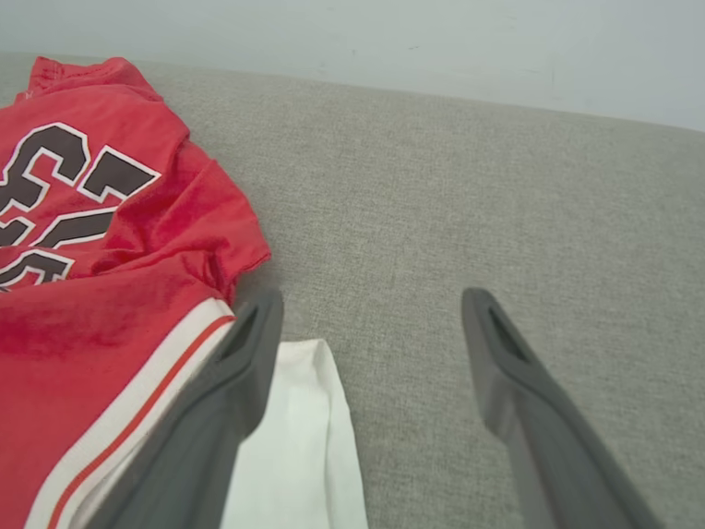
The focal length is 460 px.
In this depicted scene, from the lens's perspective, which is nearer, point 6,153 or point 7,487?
point 7,487

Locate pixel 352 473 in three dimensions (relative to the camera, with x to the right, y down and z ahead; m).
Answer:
(0.000, 0.078, 0.165)

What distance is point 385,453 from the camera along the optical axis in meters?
0.174

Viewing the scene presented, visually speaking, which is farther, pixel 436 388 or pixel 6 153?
pixel 6 153

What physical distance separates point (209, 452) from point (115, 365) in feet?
0.458

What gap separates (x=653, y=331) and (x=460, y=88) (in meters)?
0.411

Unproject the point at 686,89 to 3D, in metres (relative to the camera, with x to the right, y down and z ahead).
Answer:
(0.372, -0.196, 0.483)

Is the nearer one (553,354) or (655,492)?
(655,492)

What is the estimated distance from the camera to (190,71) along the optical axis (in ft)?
1.373

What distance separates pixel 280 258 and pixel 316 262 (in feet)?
0.061

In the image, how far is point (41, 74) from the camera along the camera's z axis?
0.366 metres

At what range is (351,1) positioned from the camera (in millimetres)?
504

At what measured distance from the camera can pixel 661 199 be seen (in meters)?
0.287

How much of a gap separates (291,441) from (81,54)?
0.676 meters

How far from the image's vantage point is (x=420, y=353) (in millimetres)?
202

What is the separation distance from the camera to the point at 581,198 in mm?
283

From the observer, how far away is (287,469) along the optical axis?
0.536 ft

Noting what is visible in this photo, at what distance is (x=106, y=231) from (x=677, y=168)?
377mm

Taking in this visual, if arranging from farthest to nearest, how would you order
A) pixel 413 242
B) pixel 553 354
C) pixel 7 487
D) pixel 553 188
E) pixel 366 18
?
pixel 366 18 > pixel 553 188 > pixel 413 242 > pixel 553 354 > pixel 7 487

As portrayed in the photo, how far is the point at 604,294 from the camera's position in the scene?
22.9 cm

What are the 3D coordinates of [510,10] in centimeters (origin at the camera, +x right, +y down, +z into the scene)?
(16.9, -27.0, 47.4)

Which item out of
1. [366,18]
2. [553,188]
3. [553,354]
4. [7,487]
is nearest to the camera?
[7,487]

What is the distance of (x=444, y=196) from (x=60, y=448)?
8.99 inches
